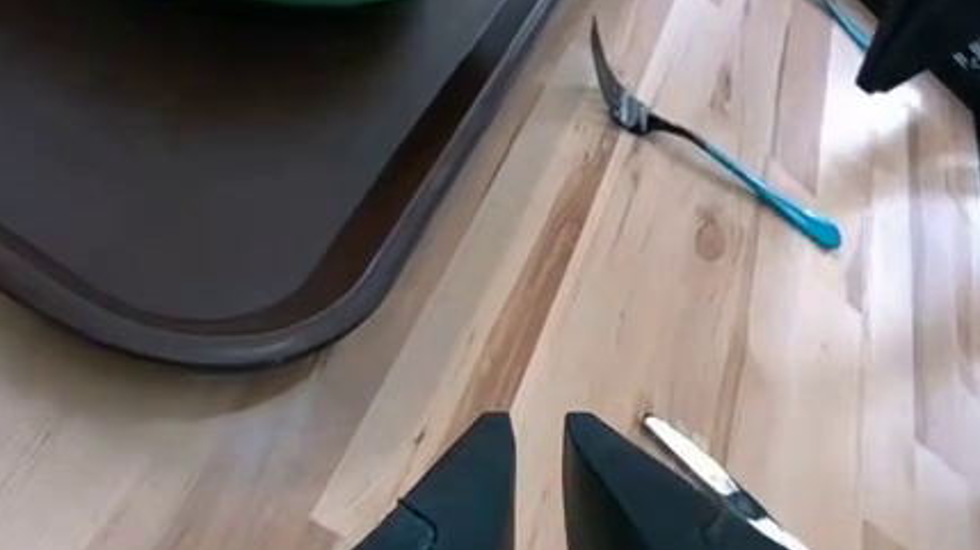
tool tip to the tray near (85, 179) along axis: 11.3 cm
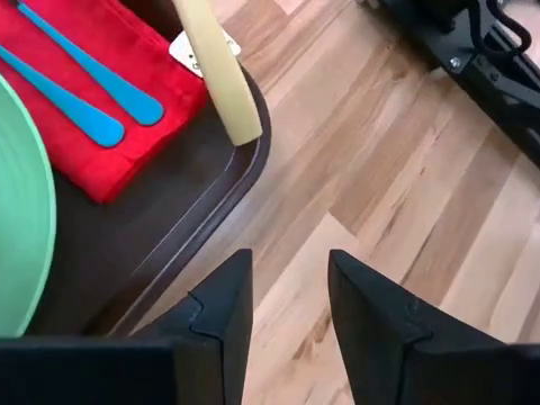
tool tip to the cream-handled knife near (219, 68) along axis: 8.5 cm
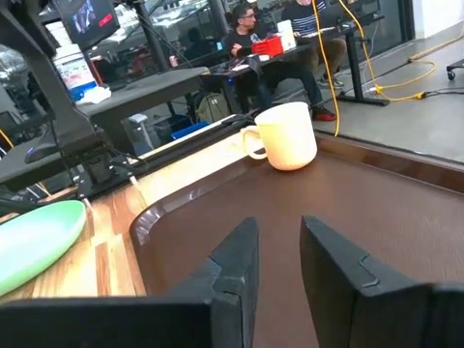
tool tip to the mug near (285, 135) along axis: 37.5 cm
